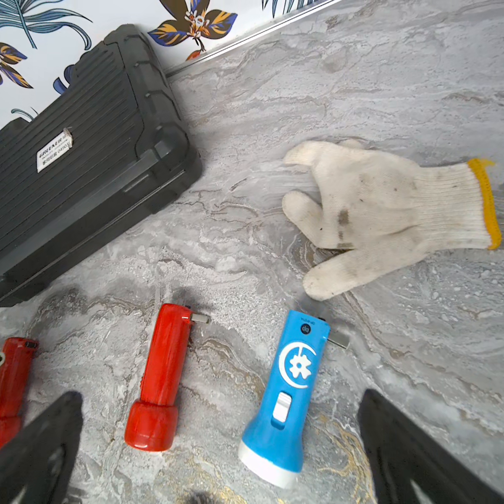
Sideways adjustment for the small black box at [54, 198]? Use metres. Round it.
left 0.22 m
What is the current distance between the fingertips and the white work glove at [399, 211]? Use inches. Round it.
~9 in
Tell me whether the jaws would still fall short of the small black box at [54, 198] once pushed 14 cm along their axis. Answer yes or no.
yes
